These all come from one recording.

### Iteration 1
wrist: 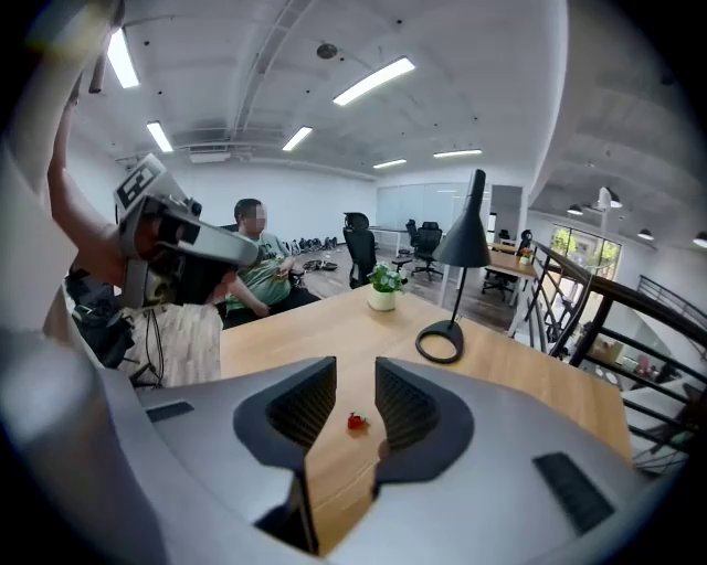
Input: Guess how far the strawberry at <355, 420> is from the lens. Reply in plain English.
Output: The camera depth at the strawberry at <355, 420> is 0.25 metres.
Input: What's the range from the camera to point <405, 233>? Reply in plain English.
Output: The distance between the lens and point <405, 233> is 4.89 metres.
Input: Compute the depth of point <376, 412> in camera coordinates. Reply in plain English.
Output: In this image, the depth of point <376, 412> is roughly 0.28 metres.
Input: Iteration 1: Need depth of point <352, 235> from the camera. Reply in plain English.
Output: The depth of point <352, 235> is 1.53 metres.

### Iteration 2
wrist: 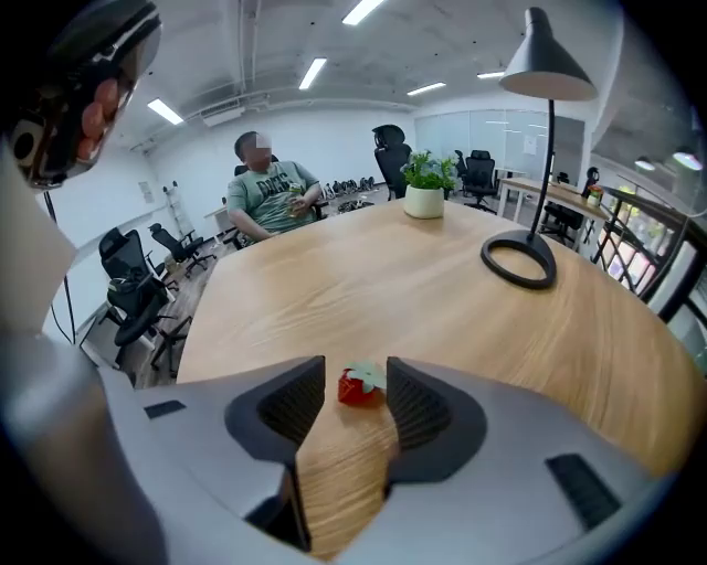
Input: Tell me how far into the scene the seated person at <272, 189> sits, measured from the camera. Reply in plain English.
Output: The camera is separated from the seated person at <272, 189> by 0.83 metres.
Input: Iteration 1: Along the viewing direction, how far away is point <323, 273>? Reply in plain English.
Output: The picture puts point <323, 273> at a depth of 3.39 metres.
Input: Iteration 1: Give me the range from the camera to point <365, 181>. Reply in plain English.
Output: In camera coordinates, point <365, 181> has a depth of 6.01 metres.
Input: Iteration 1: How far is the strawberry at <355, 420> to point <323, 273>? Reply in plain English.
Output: Measured point to point, the strawberry at <355, 420> and point <323, 273> are 3.23 metres apart.
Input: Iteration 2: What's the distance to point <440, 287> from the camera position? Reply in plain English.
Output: Point <440, 287> lies at roughly 0.22 metres from the camera.
